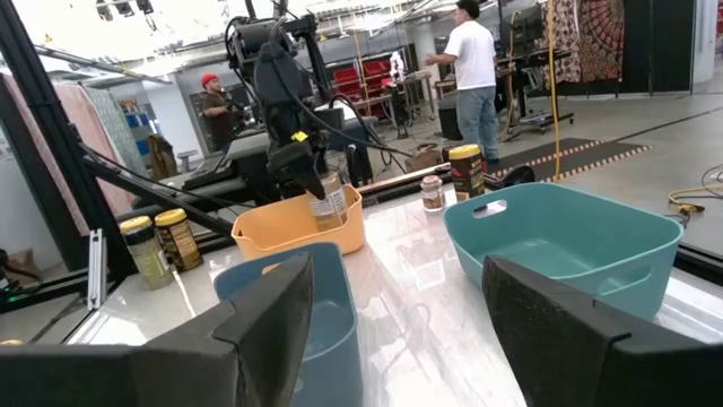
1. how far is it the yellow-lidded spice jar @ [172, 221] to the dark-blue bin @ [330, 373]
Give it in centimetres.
50.4 cm.
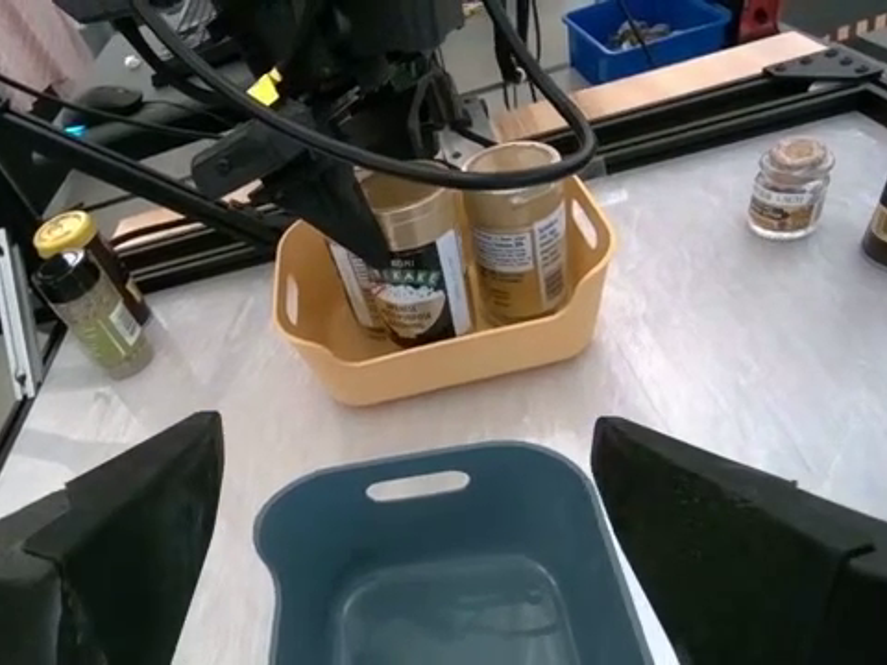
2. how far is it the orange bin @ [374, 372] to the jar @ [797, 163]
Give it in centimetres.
29.9 cm.
